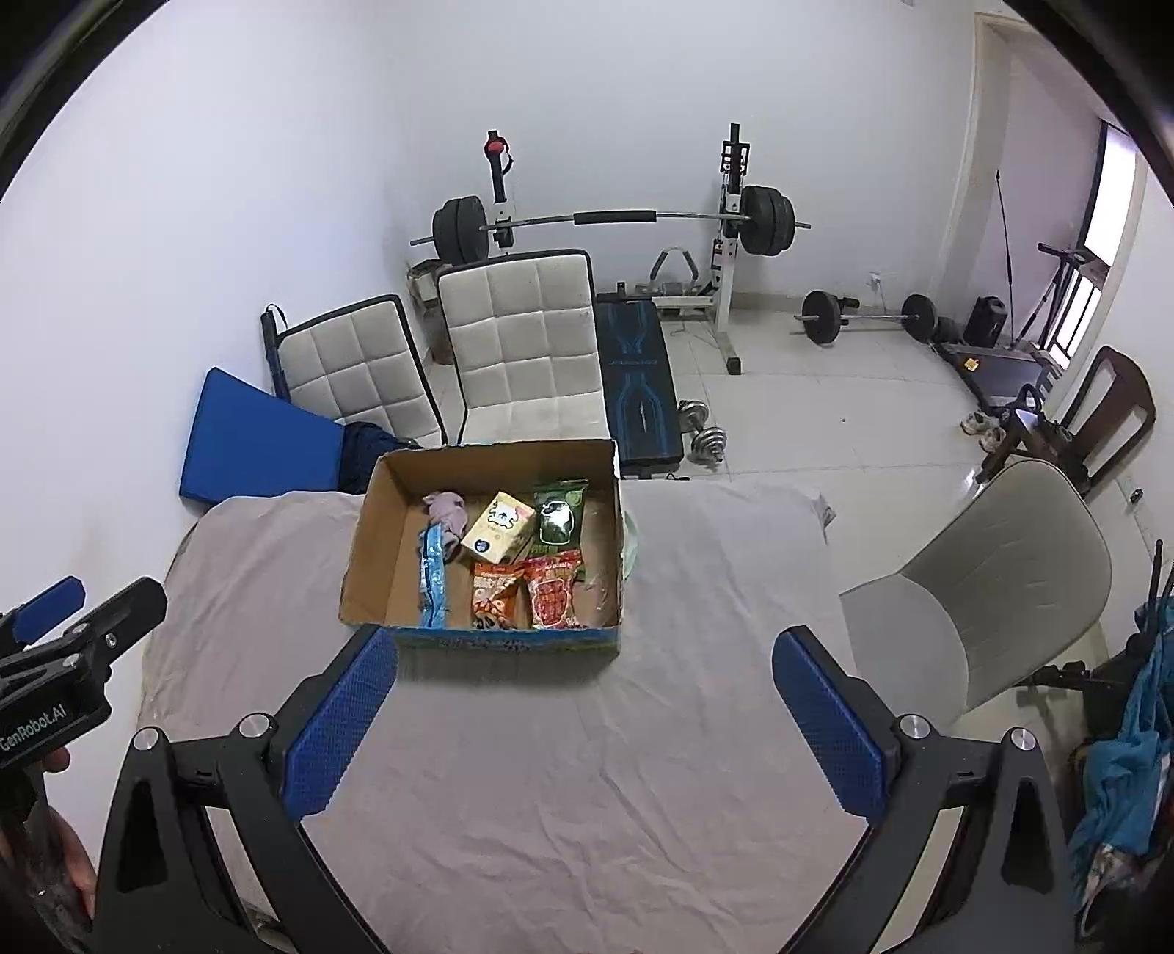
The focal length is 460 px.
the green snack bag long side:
4 in
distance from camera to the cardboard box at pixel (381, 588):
23 in
